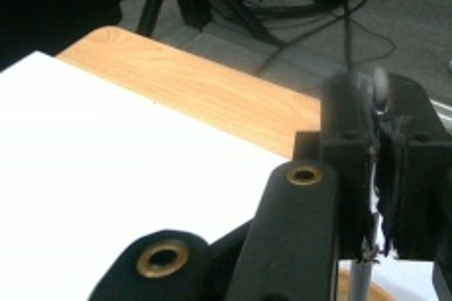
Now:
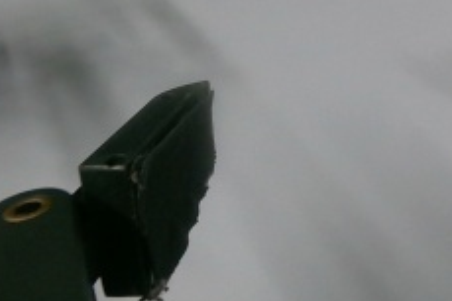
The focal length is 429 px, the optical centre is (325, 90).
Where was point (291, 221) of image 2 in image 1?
out of view
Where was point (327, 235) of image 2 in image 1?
out of view
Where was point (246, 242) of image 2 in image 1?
out of view
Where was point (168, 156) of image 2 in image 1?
on the gripper
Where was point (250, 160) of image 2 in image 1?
out of view
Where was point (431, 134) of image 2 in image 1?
out of view
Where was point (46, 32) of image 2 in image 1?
out of view
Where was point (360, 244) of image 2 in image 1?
out of view
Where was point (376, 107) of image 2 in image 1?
out of view
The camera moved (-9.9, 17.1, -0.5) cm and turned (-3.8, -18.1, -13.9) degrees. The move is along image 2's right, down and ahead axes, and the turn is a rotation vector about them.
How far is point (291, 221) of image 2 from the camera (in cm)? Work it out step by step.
Match in image 1: out of view, so can't triangulate
Depth by eye ≈ 23.1 cm
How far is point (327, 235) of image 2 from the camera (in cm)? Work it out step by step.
Match in image 1: out of view, so can't triangulate
Depth by eye ≈ 22.4 cm
